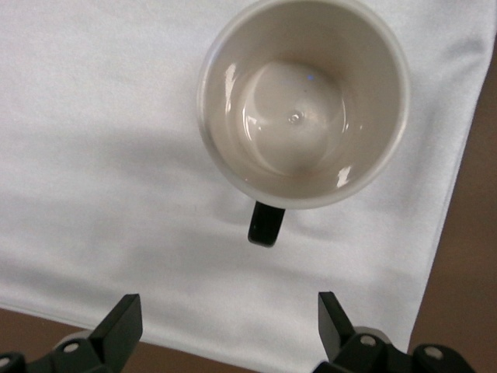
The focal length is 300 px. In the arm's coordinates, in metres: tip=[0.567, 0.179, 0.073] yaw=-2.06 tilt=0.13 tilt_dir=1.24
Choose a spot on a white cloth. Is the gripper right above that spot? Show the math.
White cloth: pixel (118, 206)
Where the gripper would land: (245, 257)
Offset right in the image ≈ -0.100 m
Offset up in the image ≈ 0.036 m
Image right, in the arm's axes = (cos(yaw), sin(yaw)) = (cos(-2.06), sin(-2.06)) = (-0.470, -0.883)
Image up, in the arm's axes = (-sin(yaw), cos(yaw)) = (0.883, -0.470)
Move = offset right × image right + offset up × image up = -0.100 × (-0.470, -0.883) + 0.036 × (0.883, -0.470) = (0.079, 0.071) m
New position = tip + move = (0.567, 0.179) + (0.079, 0.071) = (0.646, 0.250) m
Length of the move = √(0.079² + 0.071²) = 0.106 m
Lined up (within 0.02 m)? 0.106 ≥ 0.02, so no
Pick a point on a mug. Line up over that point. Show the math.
Mug: pixel (303, 99)
Where the gripper would land: (245, 257)
Offset right in the image ≈ 0.041 m
Offset up in the image ≈ 0.112 m
Image right, in the arm's axes = (cos(yaw), sin(yaw)) = (cos(-2.06), sin(-2.06)) = (-0.470, -0.883)
Image up, in the arm's axes = (-sin(yaw), cos(yaw)) = (0.883, -0.470)
Move = offset right × image right + offset up × image up = 0.041 × (-0.470, -0.883) + 0.112 × (0.883, -0.470) = (0.080, -0.089) m
New position = tip + move = (0.567, 0.179) + (0.080, -0.089) = (0.647, 0.090) m
Length of the move = √(0.080² + (-0.089)²) = 0.120 m
Lined up already (within 0.02 m)? 0.120 ≥ 0.02, so no
